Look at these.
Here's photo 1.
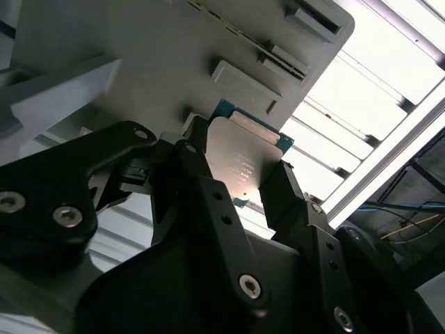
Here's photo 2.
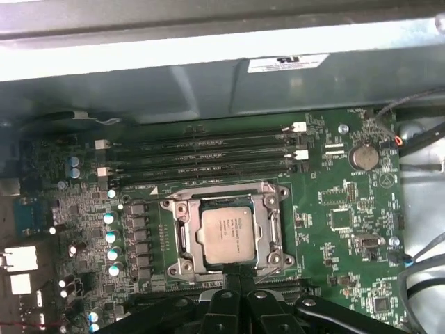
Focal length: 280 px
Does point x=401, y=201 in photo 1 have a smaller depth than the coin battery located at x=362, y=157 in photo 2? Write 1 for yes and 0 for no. 0
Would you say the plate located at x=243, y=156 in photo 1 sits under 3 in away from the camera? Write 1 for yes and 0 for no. 0
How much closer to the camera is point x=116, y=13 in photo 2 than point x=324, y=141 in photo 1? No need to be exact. 7 in.
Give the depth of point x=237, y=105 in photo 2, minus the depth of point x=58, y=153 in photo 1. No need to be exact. 4 in.
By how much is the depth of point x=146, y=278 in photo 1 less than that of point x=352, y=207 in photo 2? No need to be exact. 6 in.
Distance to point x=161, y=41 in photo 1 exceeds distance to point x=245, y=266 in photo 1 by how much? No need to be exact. 6 in.
